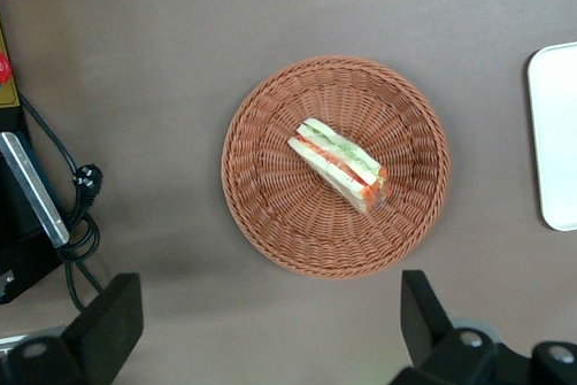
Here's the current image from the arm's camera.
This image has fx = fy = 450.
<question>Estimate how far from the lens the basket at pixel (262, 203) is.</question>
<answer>61.5 centimeters from the camera.</answer>
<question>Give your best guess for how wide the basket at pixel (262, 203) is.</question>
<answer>Maybe 29.3 centimeters.</answer>
